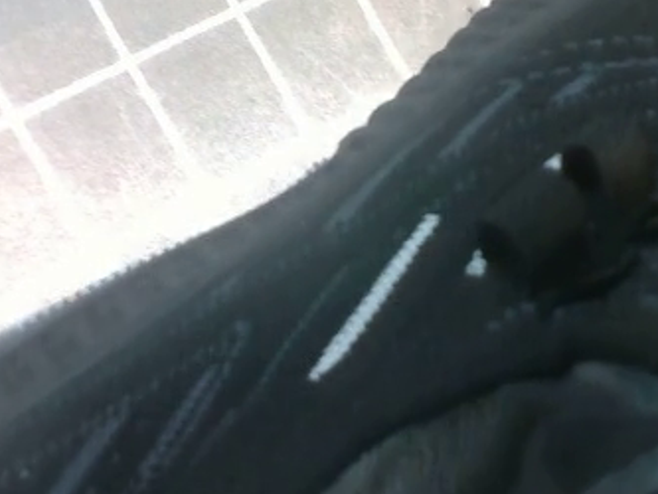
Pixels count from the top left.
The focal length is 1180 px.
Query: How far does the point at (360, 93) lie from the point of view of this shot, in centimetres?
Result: Approximately 39.1 centimetres
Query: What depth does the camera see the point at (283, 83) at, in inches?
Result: Approximately 15.2 inches
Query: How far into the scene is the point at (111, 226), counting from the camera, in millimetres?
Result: Approximately 369 millimetres
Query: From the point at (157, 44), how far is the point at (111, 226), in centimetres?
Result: Approximately 6.0 centimetres
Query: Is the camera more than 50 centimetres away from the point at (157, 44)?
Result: No
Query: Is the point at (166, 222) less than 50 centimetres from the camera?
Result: Yes
